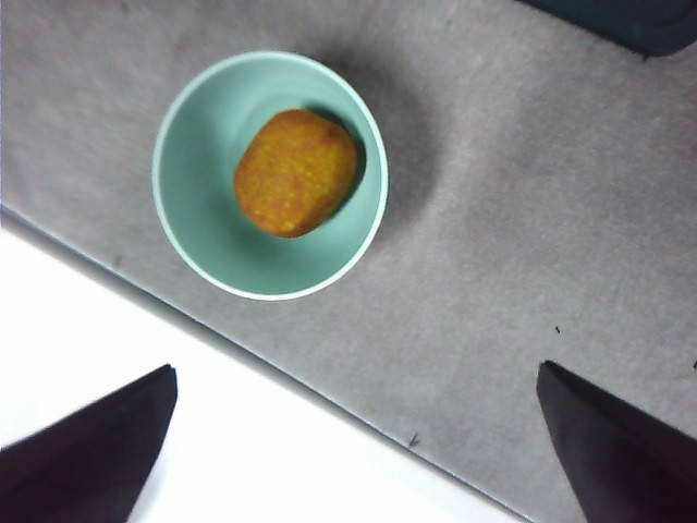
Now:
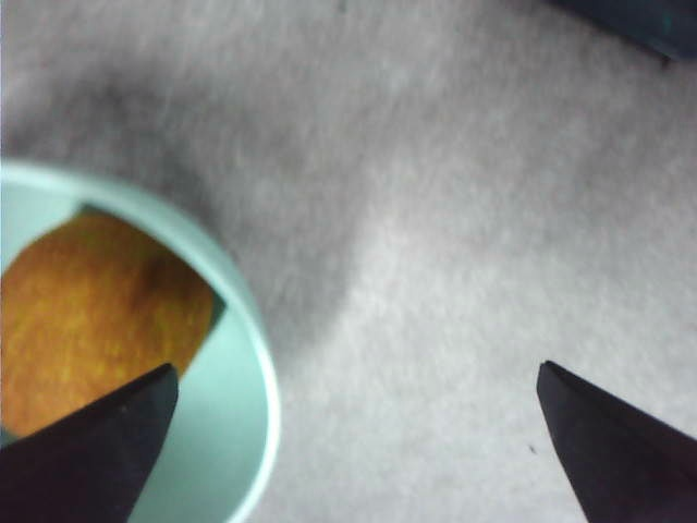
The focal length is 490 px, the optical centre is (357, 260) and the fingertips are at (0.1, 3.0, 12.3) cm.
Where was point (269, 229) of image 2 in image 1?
[393, 142]
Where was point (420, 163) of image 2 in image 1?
[487, 109]
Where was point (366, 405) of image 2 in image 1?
[436, 274]
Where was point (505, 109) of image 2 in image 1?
[541, 79]
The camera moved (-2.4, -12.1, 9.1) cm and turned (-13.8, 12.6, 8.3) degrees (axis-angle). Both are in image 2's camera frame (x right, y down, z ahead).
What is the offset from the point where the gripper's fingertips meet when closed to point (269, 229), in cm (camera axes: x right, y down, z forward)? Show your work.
Same point in image 1: (393, 142)
Lens distortion: small
Corrected for the turn = (393, 142) rotated by (13.8, -12.6, -8.3) degrees = (254, 8)
Parallax in y = 8 − 229 = -221 px
Pixels from centre = 8 − 260 = -252 px
Depth = (focal length × move down − pixels from centre × move ahead) ÷ parallax = (490 × (-12.1) − (-252) × 9.1) ÷ (-221) = (-5929 − (-2293.2)) ÷ (-221) = -3635.8 ÷ (-221) = 16.5 cm
Right of the camera = (x − centre x) × depth ÷ focal length = (269 − 357) × 16.5 ÷ 490 = -3.0 cm
Down from the camera = (y − centre y) × depth ÷ focal length = (229 − 260) × 16.5 ÷ 490 = -1.0 cm
Offset = (right, down, depth) − fingertips = (-3.0, -1.0, 16.5) − (0.1, 3.0, 12.3) = (-3.1, -4.0, 4.2) cm
Would closing now pinch that exact spot? no
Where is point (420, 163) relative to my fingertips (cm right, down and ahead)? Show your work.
Same point in image 1: (487, 109)
Lens distortion: small
Corrected for the turn = (487, 109) rotated by (13.8, -12.6, -8.3) degrees = (351, -38)
Parallax in y = -38 − 163 = -201 px
Pixels from centre = -38 − 260 = -298 px
Depth = (focal length × move down − pixels from centre × move ahead) ÷ parallax = (490 × (-12.1) − (-298) × 9.1) ÷ (-201) = (-5929 − (-2711.8)) ÷ (-201) = -3217.2 ÷ (-201) = 16.0 cm
Right of the camera = (x − centre x) × depth ÷ focal length = (420 − 357) × 16.0 ÷ 490 = 2.1 cm
Down from the camera = (y − centre y) × depth ÷ focal length = (163 − 260) × 16.0 ÷ 490 = -3.2 cm
Offset = (right, down, depth) − fingertips = (2.1, -3.2, 16.0) − (0.1, 3.0, 12.3) = (2.0, -6.2, 3.7) cm
Would closing now pinch that exact spot? no
